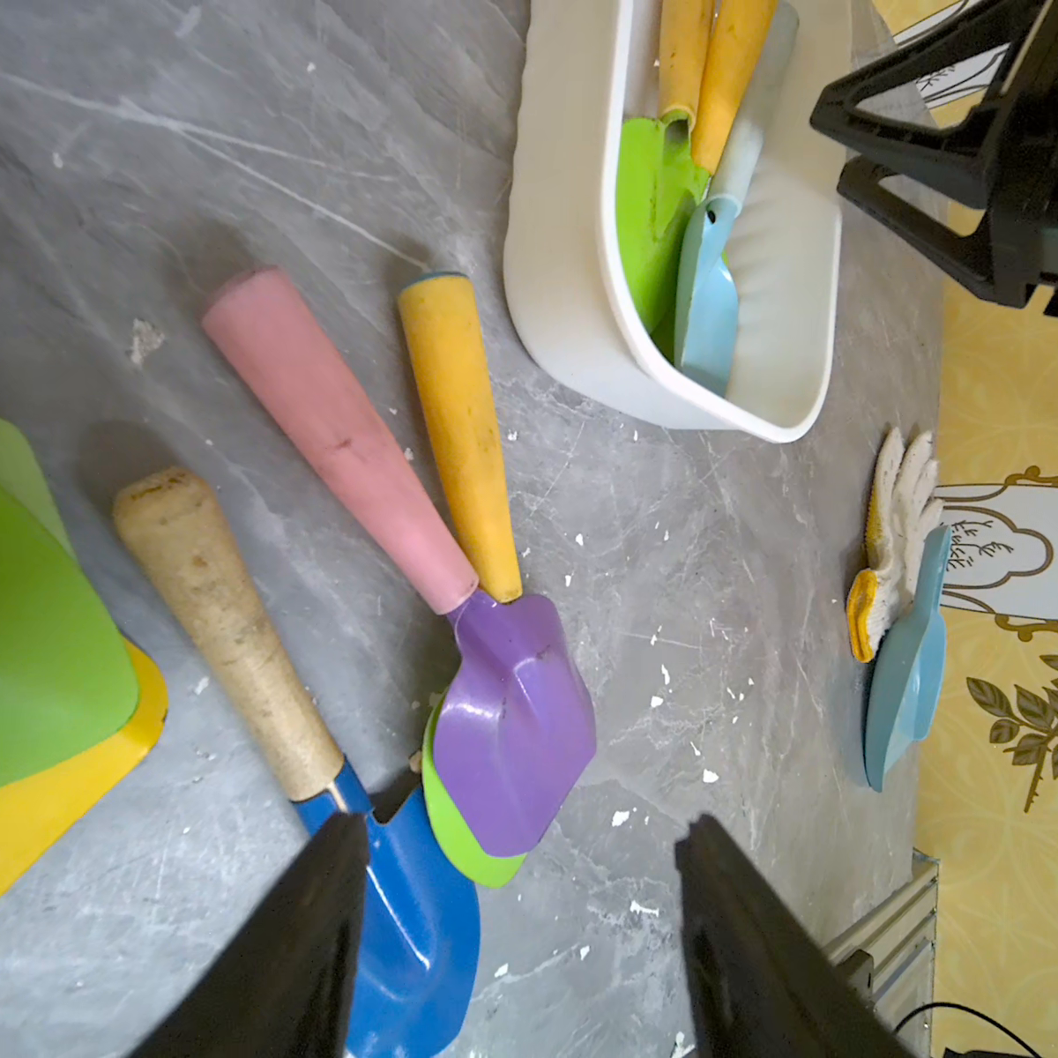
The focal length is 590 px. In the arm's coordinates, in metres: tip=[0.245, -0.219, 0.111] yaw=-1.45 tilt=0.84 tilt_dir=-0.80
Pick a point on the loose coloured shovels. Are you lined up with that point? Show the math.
Loose coloured shovels: at (513, 724)
Spot straight below the gripper: (298, 712)
Gap right in the image ≈ 0.067 m
Gap up in the image ≈ -0.015 m
Image right, in the arm's axes = (cos(yaw), sin(yaw)) = (cos(-1.45), sin(-1.45)) = (0.121, -0.993)
Image up, in the arm's axes = (-sin(yaw), cos(yaw)) = (0.993, 0.121)
Move = gap right * image right + gap up * image up = 0.067 * (0.121, -0.993) + (-0.015) * (0.993, 0.121) = (-0.007, -0.068) m
Goal = tip + move = (0.245, -0.219) + (-0.007, -0.068) = (0.238, -0.287) m
Length of the move = sqrt((-0.007)^2 + (-0.068)^2) = 0.068 m
Lined up (within 0.02 m)? 0.068 >= 0.02, so no
